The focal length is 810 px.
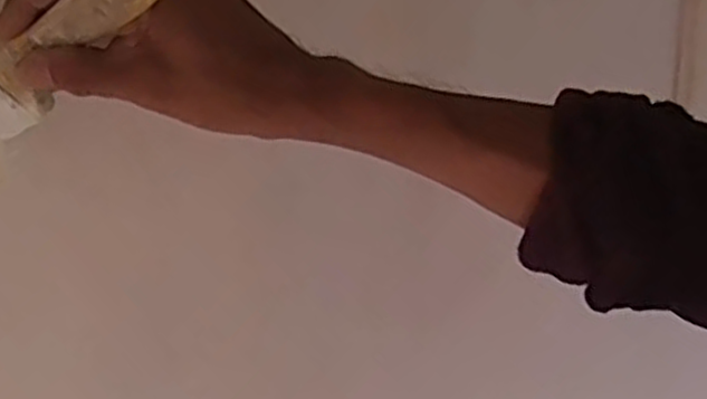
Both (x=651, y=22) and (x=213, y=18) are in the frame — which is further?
(x=651, y=22)

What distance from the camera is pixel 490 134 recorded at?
345 mm

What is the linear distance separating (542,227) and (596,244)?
2.3cm

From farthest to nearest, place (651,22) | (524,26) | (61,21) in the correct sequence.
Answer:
(651,22), (524,26), (61,21)

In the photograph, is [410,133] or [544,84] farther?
[544,84]

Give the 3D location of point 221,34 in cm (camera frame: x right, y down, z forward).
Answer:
(-5.6, -7.1, 34.2)

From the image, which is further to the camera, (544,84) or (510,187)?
(544,84)

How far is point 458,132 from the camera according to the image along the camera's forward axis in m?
0.344

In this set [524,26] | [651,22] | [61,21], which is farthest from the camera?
[651,22]

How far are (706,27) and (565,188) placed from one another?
3.239 ft

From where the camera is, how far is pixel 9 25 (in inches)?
13.59

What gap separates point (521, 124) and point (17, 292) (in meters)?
0.306

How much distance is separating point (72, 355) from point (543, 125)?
0.334 meters

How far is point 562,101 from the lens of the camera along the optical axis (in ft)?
1.191

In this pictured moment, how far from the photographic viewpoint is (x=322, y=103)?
1.138 ft

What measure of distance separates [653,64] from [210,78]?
55.7cm

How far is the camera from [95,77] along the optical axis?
342 mm

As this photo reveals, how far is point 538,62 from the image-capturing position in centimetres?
62.3

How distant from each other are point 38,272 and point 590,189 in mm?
316

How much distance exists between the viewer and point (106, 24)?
328 mm

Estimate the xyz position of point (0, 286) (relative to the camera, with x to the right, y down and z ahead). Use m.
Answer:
(-0.204, 0.050, 0.462)

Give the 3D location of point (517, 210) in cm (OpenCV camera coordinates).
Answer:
(7.2, 0.5, 36.8)

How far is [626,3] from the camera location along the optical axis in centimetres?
73.9
